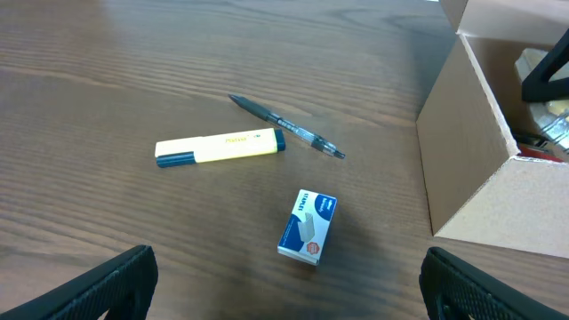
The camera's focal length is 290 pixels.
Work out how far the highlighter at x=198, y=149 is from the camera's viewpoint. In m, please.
0.259 m.
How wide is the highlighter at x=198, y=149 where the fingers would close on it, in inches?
0.9 in.
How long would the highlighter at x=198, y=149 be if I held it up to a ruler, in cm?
11.6 cm.
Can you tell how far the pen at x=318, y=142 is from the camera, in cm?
27.9 cm.
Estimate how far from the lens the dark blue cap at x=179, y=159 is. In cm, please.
25.6 cm.
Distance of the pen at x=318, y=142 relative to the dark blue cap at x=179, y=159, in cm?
12.9 cm.
